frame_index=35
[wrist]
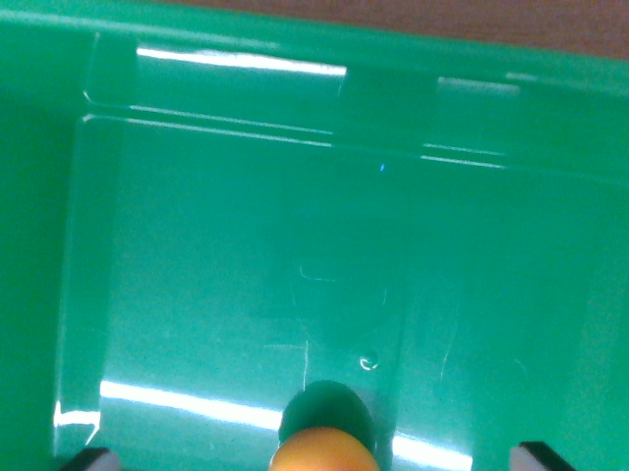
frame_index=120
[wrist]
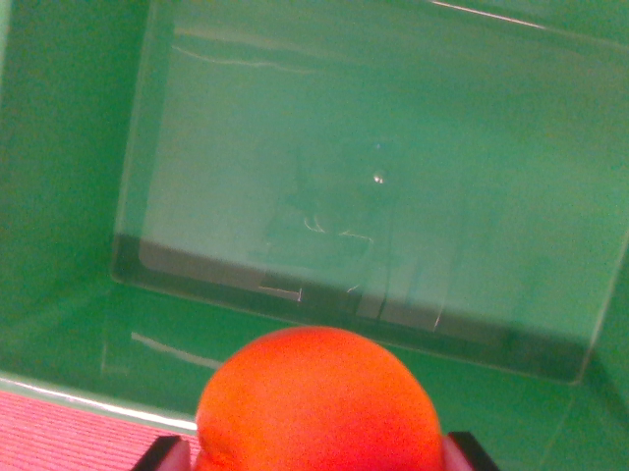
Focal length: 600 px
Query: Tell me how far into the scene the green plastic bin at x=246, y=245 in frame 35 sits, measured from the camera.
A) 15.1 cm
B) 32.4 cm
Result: B
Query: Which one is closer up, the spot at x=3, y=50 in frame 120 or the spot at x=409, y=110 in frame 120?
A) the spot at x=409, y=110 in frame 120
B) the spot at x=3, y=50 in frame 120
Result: B
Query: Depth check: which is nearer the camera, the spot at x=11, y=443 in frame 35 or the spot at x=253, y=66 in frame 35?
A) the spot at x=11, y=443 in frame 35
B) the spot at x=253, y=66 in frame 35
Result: B
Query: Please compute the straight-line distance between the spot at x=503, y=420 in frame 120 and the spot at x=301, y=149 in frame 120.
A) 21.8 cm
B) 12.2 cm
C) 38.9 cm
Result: A
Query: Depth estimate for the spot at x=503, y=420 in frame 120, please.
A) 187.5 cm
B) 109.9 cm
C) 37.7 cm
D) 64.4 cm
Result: C
